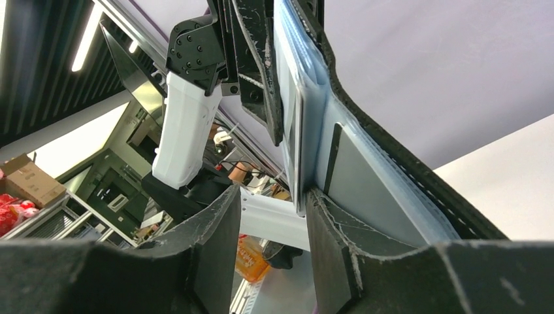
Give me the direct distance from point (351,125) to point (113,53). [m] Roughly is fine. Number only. 0.7
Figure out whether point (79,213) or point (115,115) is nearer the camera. point (79,213)
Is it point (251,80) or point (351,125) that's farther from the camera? point (251,80)
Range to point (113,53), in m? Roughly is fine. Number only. 0.6
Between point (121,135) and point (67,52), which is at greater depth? point (121,135)
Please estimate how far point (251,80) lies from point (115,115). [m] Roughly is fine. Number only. 4.8
